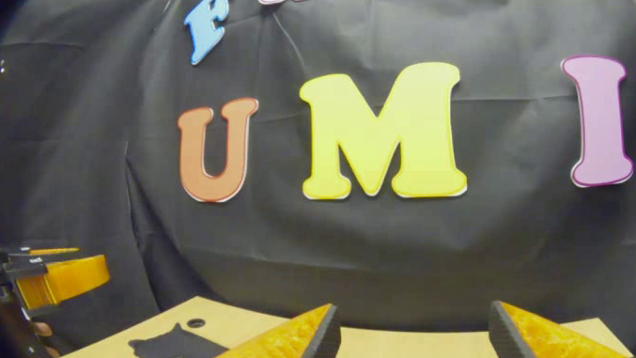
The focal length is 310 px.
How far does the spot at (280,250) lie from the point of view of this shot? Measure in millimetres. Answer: I'd estimate 695 millimetres.
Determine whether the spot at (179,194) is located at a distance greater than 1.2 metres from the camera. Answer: no
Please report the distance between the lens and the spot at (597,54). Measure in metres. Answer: It's roughly 0.379 metres from the lens.
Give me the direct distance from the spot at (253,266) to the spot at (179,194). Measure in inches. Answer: About 11.6 inches apart.
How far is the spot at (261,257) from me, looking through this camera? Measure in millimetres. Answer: Depth: 716 millimetres.
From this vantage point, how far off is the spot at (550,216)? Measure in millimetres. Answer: It's about 438 millimetres away.
